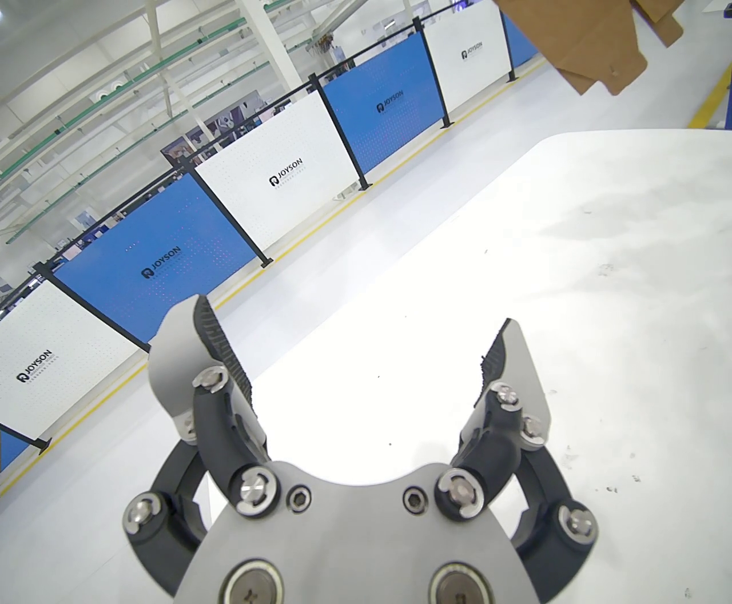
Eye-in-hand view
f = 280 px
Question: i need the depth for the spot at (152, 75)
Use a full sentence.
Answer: The depth of the spot at (152, 75) is 325 cm.

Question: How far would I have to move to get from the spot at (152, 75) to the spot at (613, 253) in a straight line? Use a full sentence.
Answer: Going straight from the spot at (152, 75) to the spot at (613, 253) covers 509 cm.

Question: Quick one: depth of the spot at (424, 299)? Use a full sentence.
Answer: The spot at (424, 299) sits 44 cm from the camera.

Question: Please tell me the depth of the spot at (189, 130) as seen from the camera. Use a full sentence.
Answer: From the lens, the spot at (189, 130) is about 364 cm away.

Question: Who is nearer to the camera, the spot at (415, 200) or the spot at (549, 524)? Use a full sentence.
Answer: Of the spot at (415, 200) and the spot at (549, 524), the lower depth value goes to the spot at (549, 524).

